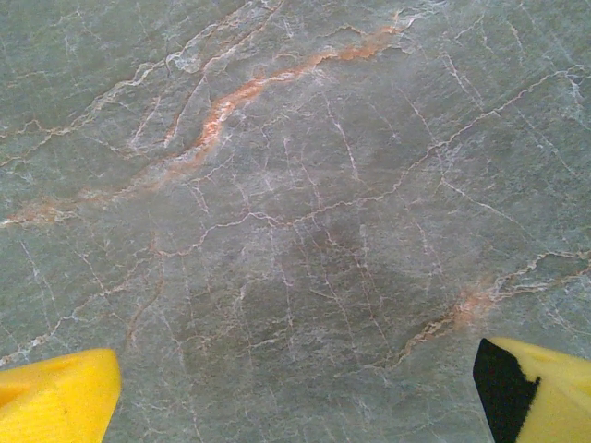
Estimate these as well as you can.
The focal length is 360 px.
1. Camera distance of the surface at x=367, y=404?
about 127 mm
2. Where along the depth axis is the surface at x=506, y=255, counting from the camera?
about 124 mm
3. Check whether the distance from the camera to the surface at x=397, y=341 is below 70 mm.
no
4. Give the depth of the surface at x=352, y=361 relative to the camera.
about 128 mm
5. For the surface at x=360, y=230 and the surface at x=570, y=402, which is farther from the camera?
the surface at x=360, y=230
